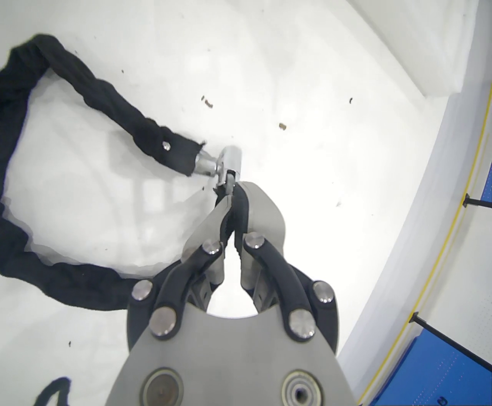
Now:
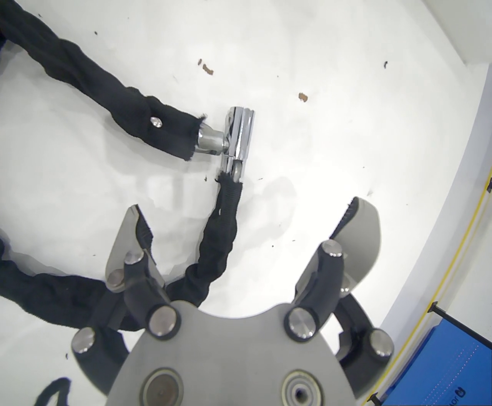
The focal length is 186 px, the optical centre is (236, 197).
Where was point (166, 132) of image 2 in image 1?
[173, 153]
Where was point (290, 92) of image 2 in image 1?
[272, 122]
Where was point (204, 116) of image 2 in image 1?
[204, 142]
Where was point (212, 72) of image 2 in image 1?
[212, 106]
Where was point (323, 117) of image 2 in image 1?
[299, 142]
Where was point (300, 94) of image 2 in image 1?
[280, 124]
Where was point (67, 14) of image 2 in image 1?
[99, 54]
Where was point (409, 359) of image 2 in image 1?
[392, 370]
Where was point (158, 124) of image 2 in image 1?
[168, 148]
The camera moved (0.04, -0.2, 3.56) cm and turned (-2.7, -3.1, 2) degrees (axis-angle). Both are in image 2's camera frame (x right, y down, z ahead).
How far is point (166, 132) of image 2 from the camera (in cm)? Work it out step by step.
In image 1: (173, 153)
Lens distortion: small
Corrected for the turn = (173, 153) rotated by (2.7, 3.1, -2) degrees = (182, 147)
Parallax in x = 182 - 166 = 16 px
Pixels from centre = 182 - 236 = -54 px
Depth = (focal length × move right - pixels from centre × move ahead) / parallax = (186 × 0.04 - (-54) × 3.56) / 16 = (7.44 - (-192.24)) / 16 = 199.68 / 16 = 12.5 cm
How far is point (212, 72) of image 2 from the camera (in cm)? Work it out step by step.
In image 1: (212, 106)
Lens distortion: small
Corrected for the turn = (212, 106) rotated by (2.7, 3.1, -2) degrees = (218, 96)
Parallax in y = 96 - 72 = 24 px
Pixels from centre = 96 - 197 = -101 px
Depth = (focal length × move down - pixels from centre × move ahead) / parallax = (186 × (-0.2) - (-101) × 3.56) / 24 = (-37.2 - (-359.56)) / 24 = 322.36 / 24 = 13.4 cm
